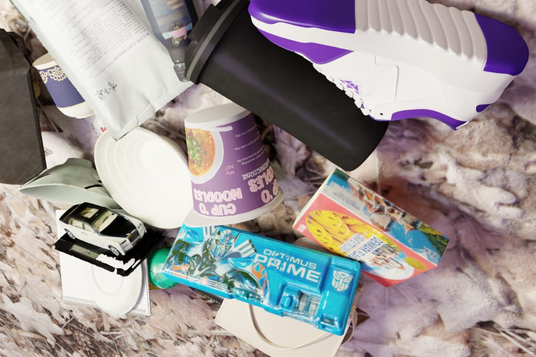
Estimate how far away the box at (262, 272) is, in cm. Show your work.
Endpoints: (174, 241), (353, 300)
True size ≈ 25.0 cm
Apparent size = √((353 − 174)² + (300 − 241)²) = 188 px
Focal length ≈ 510 px
Depth = focal length × true size ÷ apparent size = 510 × 25.0 ÷ 188 = 67.8 cm
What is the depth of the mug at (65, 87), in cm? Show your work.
Endpoints: (38, 57), (84, 118)
True size ≈ 10.6 cm
Apparent size = √((84 − 38)² + (118 − 57)²) = 76 px
Depth = focal length × true size ÷ apparent size = 510 × 10.6 ÷ 76 = 71.1 cm
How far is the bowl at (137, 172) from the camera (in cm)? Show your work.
Endpoints: (143, 128), (143, 222)
True size ≈ 13.8 cm
Apparent size = 222 − 128 = 94 px
Depth = focal length × true size ÷ apparent size = 510 × 13.8 ÷ 94 = 74.9 cm
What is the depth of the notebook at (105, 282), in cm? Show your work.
Endpoints: (61, 281), (148, 290)
True size ≈ 15.6 cm
Apparent size = √((148 − 61)² + (290 − 281)²) = 87 px
Depth = focal length × true size ÷ apparent size = 510 × 15.6 ÷ 87 = 91.4 cm
